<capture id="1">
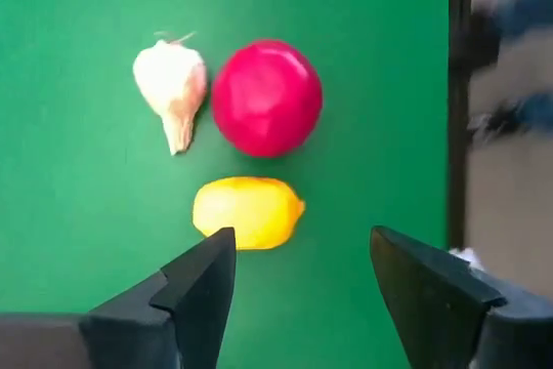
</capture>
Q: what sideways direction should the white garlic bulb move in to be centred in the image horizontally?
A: right
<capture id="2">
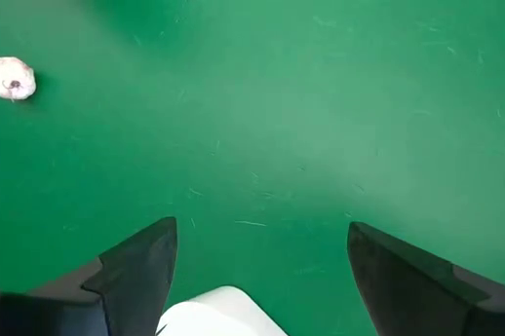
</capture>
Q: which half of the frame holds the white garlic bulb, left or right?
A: left
